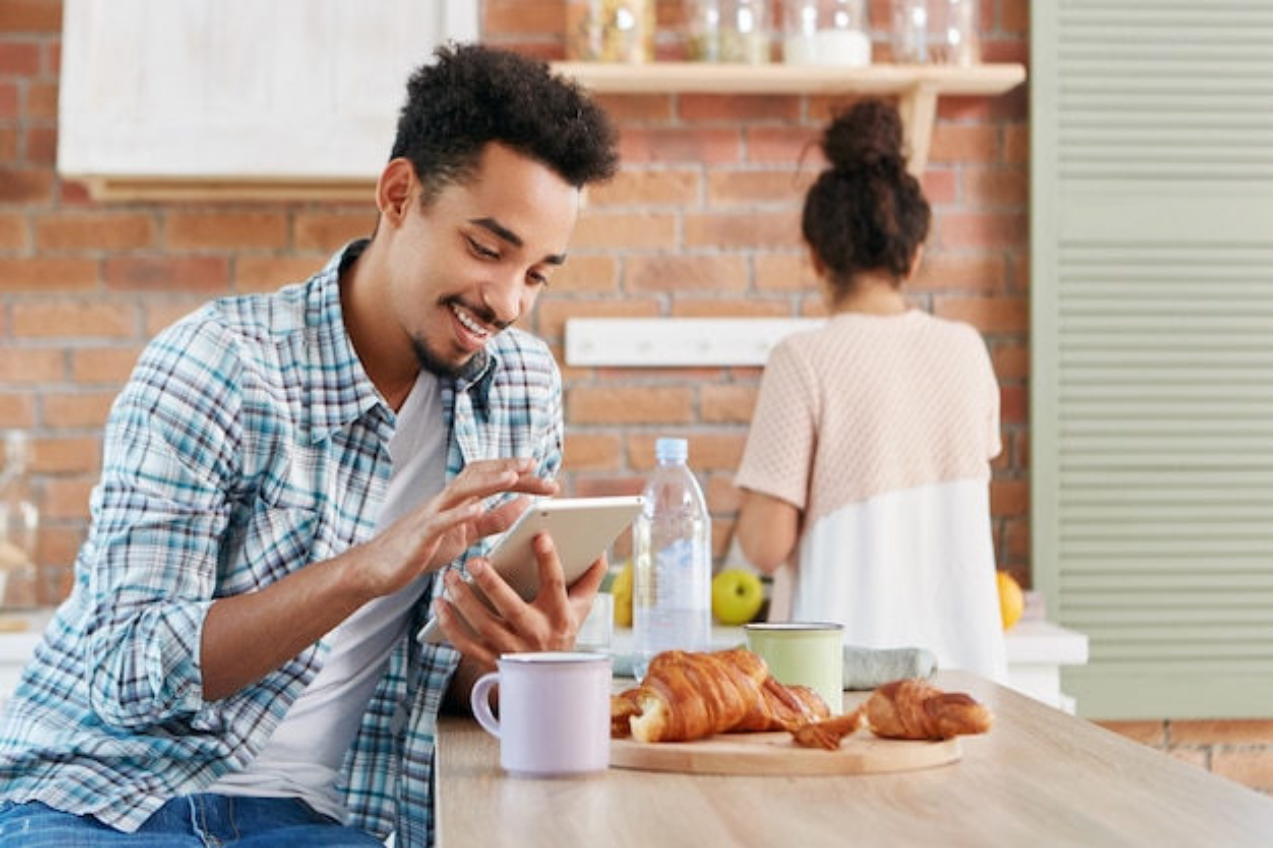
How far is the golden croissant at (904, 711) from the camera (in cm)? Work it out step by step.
Edges: (791, 732), (992, 716)
True span ≈ 15.3 cm
Span in the image = √((992 - 791)² + (732 - 716)²) = 202 px
Focal length ≈ 1740 px
Depth = focal length × true span / span in the image = 1740 × 15.3 / 202 = 131.8 cm
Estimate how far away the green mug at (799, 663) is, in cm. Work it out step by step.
Edges: (746, 645), (843, 645)
True span ≈ 8.5 cm
Span in the image = 843 - 746 = 97 px
Depth = focal length × true span / span in the image = 1740 × 8.5 / 97 = 152.5 cm
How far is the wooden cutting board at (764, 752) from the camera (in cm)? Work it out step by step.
Edges: (609, 754), (961, 752)
True span ≈ 25.7 cm
Span in the image = √((961 - 609)² + (754 - 752)²) = 352 px
Depth = focal length × true span / span in the image = 1740 × 25.7 / 352 = 127.0 cm
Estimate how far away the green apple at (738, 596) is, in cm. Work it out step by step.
Edges: (737, 567), (737, 625)
True span ≈ 9.4 cm
Span in the image = 625 - 567 = 58 px
Depth = focal length × true span / span in the image = 1740 × 9.4 / 58 = 282.0 cm
